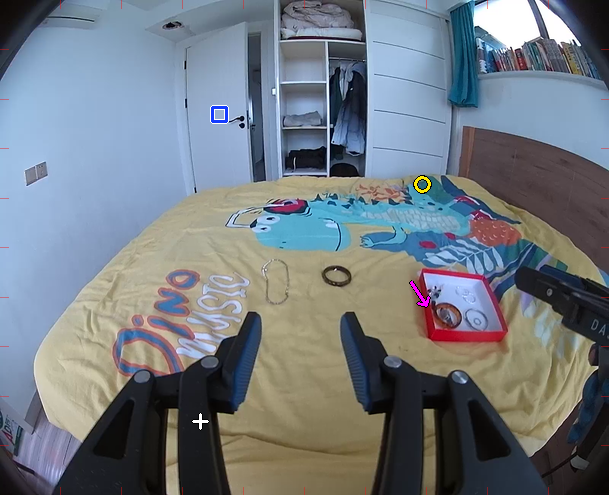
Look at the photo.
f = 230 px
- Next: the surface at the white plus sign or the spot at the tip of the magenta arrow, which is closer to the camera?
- the surface at the white plus sign
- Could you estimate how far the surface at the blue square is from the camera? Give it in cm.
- 176.6 centimeters
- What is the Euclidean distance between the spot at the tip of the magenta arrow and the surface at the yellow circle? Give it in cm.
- 100.1 centimeters
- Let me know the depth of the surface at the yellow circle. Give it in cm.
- 119.3 centimeters
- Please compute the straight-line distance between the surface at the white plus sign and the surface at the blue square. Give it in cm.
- 230.1 centimeters
